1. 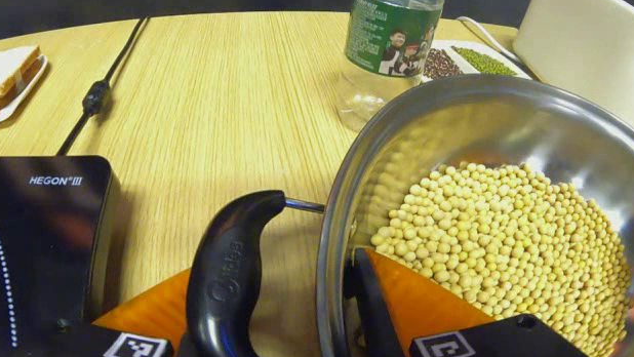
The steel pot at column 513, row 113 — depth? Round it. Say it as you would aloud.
nineteen centimetres
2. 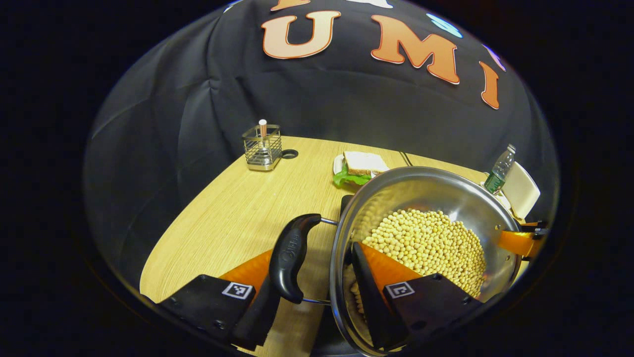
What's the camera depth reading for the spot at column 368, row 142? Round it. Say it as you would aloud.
sixty-one centimetres
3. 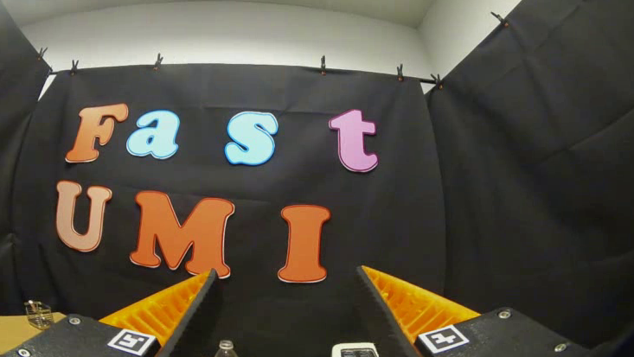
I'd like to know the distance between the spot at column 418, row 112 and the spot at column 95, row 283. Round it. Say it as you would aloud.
one hundred thirty-seven centimetres
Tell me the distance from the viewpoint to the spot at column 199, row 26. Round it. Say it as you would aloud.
one hundred sixty-nine centimetres
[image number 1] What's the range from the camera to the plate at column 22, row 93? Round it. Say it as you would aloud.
twenty-one centimetres
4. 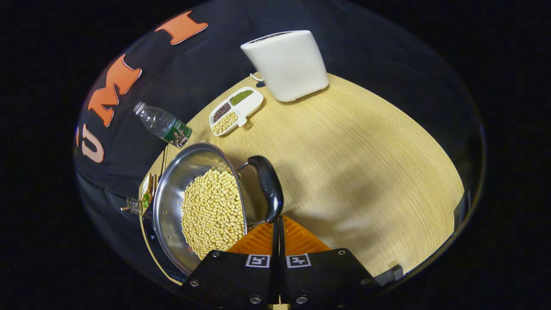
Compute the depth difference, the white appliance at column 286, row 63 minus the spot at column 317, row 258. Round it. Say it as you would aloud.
ten centimetres
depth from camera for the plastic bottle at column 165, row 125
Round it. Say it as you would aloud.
twenty-one centimetres
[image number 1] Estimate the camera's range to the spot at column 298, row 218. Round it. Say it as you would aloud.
twenty centimetres
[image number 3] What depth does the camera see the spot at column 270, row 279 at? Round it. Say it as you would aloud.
seventy-nine centimetres
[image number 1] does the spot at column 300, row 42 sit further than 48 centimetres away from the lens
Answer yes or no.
no
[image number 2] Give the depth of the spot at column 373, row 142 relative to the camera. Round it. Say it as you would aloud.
sixty-one centimetres
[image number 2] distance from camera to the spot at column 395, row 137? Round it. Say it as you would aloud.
fifty-four centimetres
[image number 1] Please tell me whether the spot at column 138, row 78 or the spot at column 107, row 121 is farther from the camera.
the spot at column 138, row 78
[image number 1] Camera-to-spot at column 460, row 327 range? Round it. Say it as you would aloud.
eight centimetres
